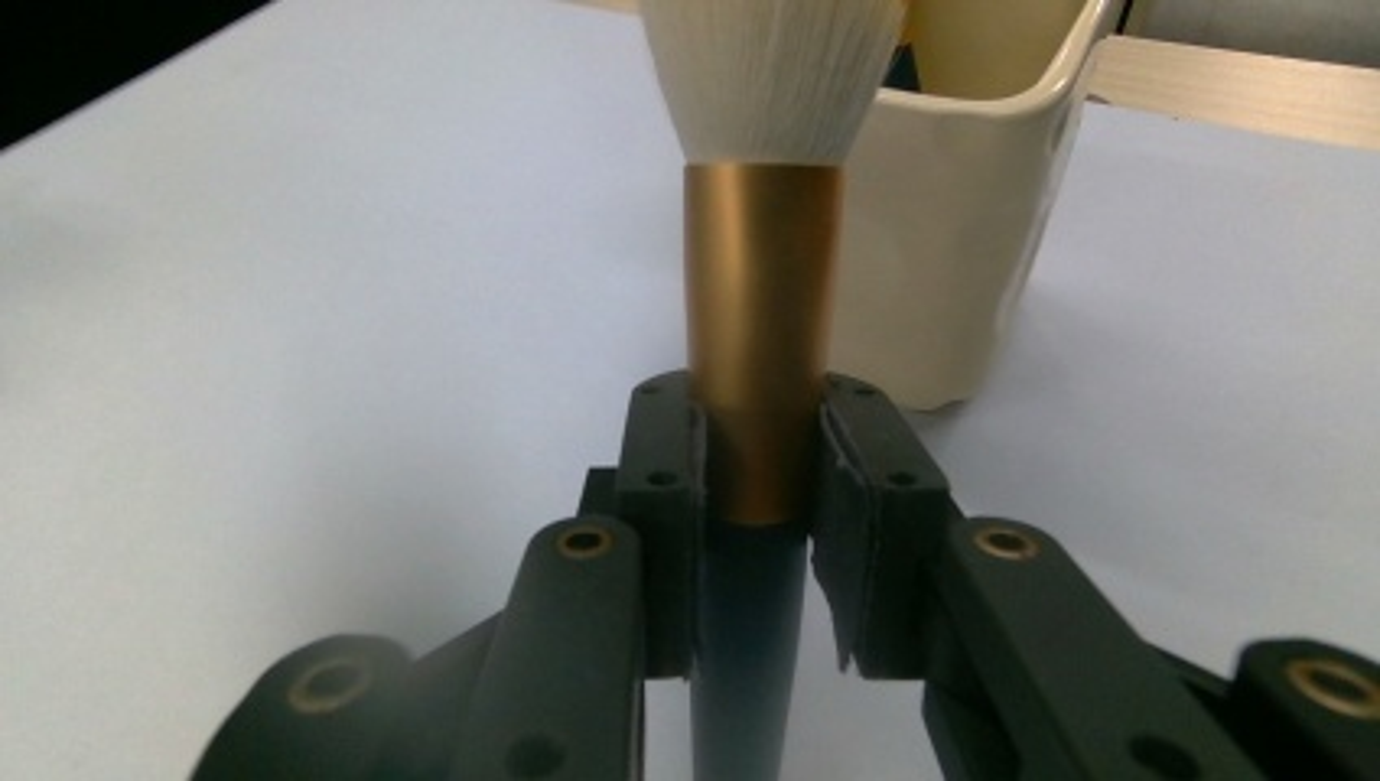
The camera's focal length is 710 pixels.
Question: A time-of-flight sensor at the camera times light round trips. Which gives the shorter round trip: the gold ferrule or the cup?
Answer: the gold ferrule

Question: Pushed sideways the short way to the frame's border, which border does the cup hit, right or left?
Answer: right

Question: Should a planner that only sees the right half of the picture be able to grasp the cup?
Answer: yes

